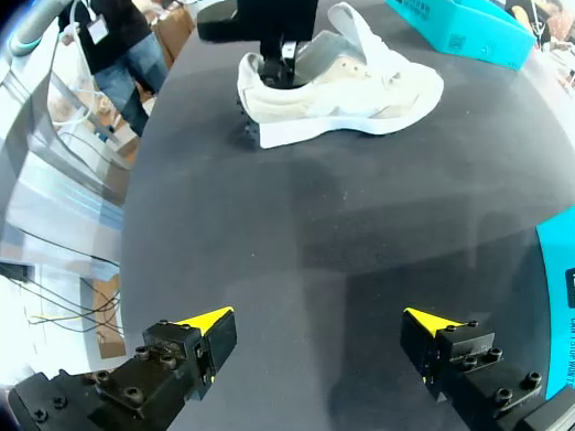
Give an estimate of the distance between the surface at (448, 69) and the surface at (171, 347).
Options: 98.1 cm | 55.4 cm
55.4 cm

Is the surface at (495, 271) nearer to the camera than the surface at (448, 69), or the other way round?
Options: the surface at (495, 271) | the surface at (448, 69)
the surface at (495, 271)

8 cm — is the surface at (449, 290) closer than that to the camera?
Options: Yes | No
No

